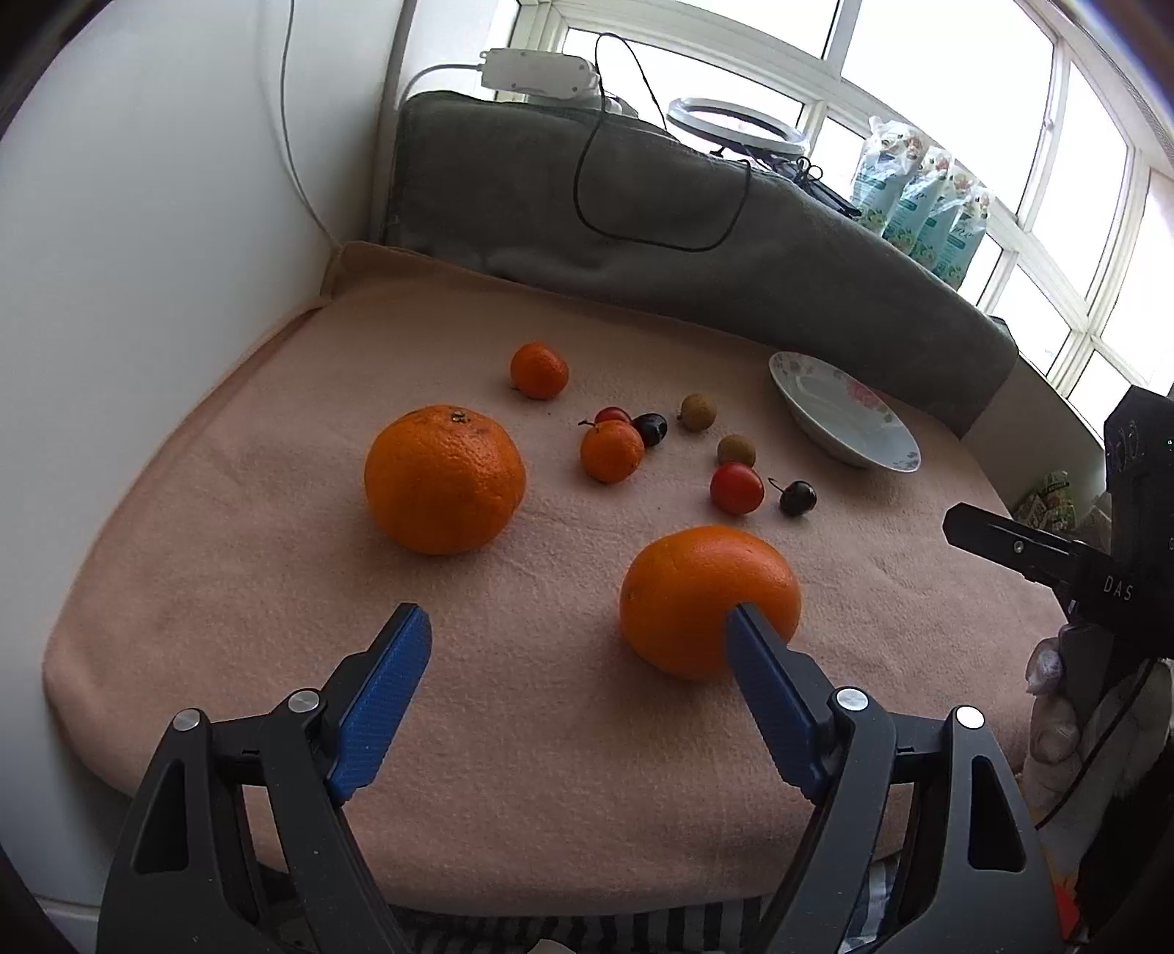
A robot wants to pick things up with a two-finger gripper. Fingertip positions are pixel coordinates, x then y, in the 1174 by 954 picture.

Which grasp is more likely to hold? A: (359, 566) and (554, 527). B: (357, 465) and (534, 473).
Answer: B

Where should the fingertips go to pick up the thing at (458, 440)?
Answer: [[353, 500], [532, 476]]

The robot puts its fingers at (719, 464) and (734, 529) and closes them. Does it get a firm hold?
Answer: Yes

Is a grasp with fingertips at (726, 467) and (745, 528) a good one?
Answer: Yes

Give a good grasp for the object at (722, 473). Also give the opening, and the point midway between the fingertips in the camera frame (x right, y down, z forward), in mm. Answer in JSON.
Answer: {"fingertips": [[696, 471], [770, 520]], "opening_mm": 55, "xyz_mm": [94, 5, 265]}

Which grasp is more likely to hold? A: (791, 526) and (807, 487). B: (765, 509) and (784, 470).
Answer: A

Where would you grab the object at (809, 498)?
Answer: [[770, 473], [822, 534]]

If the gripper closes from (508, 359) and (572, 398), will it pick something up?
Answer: Yes

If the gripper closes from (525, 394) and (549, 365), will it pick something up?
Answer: Yes

